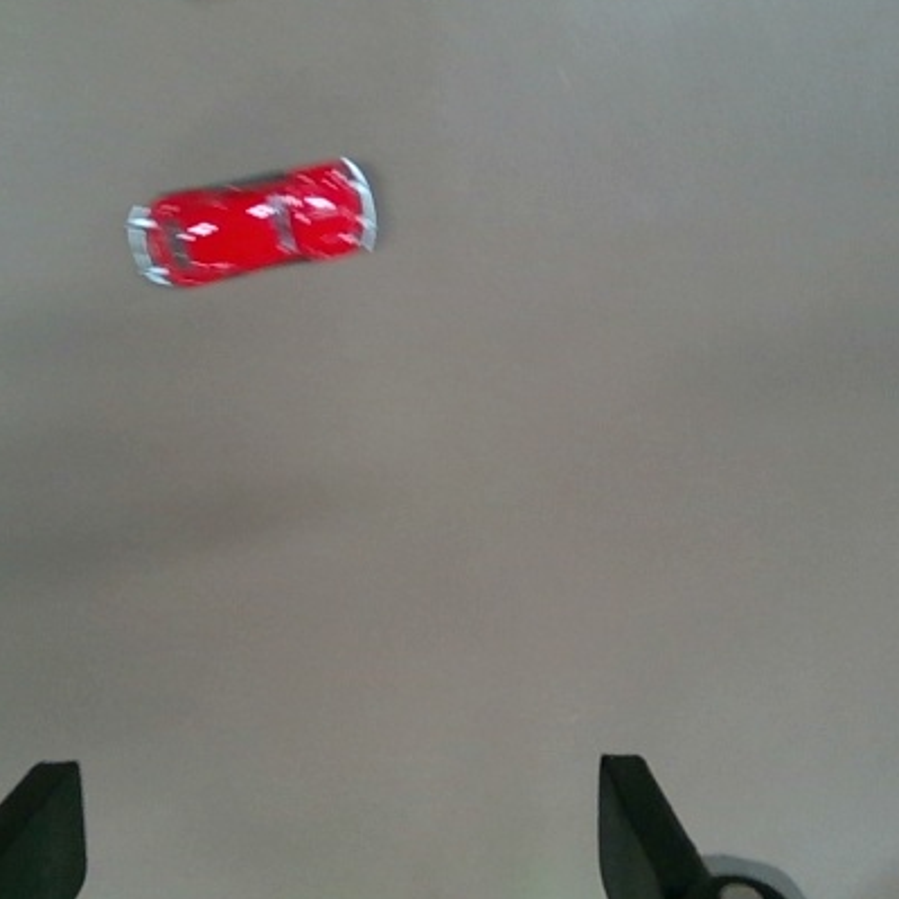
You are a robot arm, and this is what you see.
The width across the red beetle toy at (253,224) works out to 4.2cm.
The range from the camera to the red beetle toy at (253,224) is 42.0cm.
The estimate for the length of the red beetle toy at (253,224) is 12.6cm.
